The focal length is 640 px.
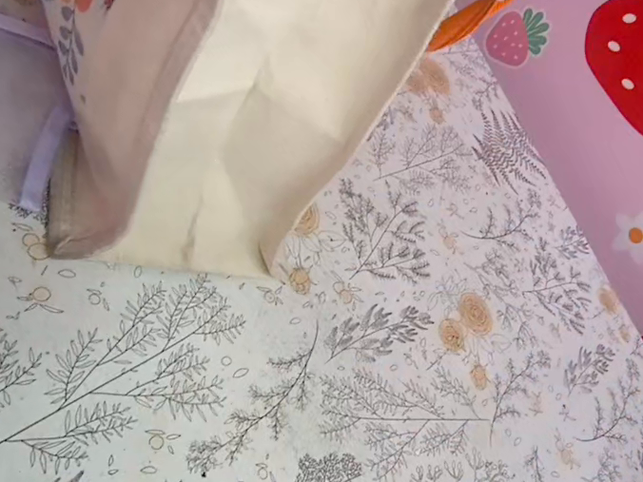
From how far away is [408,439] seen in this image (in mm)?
447

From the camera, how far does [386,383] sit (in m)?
0.459

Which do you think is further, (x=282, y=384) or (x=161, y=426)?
(x=282, y=384)

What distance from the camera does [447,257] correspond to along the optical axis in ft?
1.805

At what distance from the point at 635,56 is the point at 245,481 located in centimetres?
57.8

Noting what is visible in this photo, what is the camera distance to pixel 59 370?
1.177 ft

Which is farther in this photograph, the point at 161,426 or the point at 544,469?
the point at 544,469

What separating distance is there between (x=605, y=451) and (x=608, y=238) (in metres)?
0.263

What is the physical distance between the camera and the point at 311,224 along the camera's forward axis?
0.487m

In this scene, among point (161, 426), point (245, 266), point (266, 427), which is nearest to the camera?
point (161, 426)

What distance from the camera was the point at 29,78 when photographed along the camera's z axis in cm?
42.5

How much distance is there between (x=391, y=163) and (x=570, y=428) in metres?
0.269

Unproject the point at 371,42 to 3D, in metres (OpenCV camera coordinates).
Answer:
(0.027, -0.094, 0.321)

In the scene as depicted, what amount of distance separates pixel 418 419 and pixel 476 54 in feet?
1.442

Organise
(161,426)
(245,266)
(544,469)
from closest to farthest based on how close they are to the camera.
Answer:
(161,426), (245,266), (544,469)

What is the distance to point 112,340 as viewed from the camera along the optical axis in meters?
0.379

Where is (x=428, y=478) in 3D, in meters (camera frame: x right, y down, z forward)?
(0.078, 0.155, 0.441)

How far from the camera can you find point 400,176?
0.566m

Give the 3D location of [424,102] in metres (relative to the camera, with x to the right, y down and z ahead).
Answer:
(0.108, -0.131, 0.638)

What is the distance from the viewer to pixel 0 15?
428mm

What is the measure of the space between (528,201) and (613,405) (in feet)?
0.692

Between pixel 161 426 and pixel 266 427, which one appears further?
pixel 266 427

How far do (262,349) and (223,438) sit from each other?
59 millimetres
